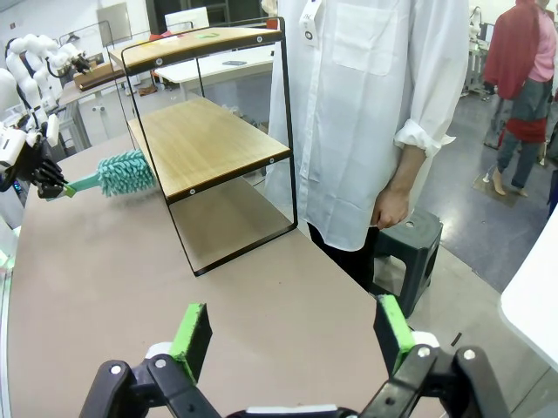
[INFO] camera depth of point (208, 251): 54.9cm.
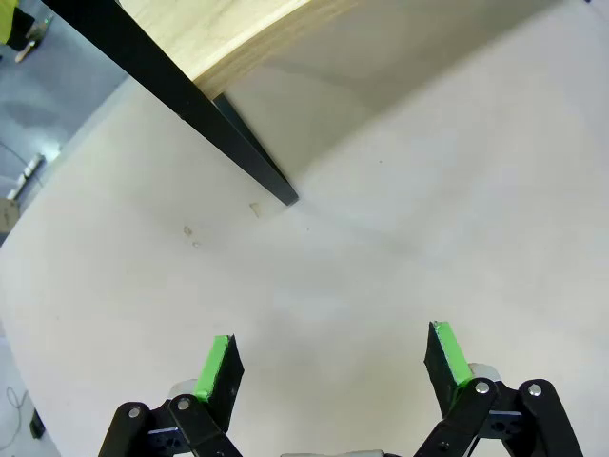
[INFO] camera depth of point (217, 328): 25.3cm.
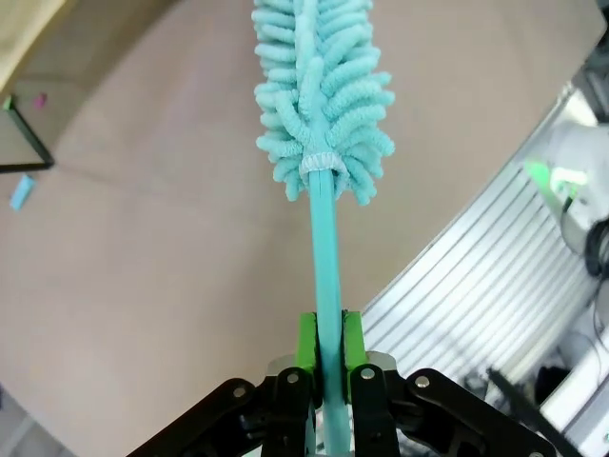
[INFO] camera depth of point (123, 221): 35.8cm.
